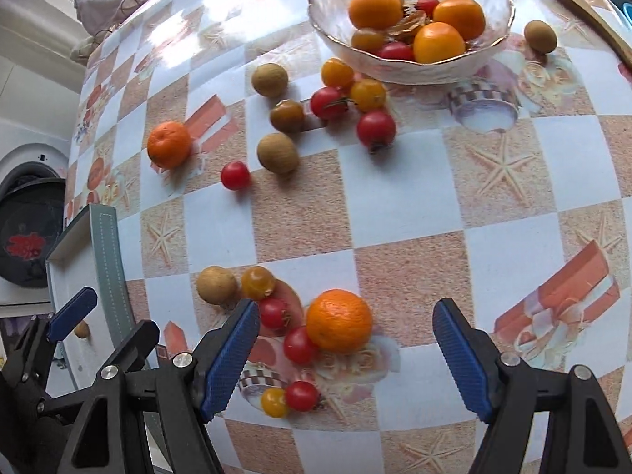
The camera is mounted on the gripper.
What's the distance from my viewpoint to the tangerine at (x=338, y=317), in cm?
13.3
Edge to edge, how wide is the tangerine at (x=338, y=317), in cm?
3.4
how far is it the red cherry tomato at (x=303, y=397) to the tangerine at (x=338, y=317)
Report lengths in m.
0.066
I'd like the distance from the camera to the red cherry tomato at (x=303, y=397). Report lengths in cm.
14.9
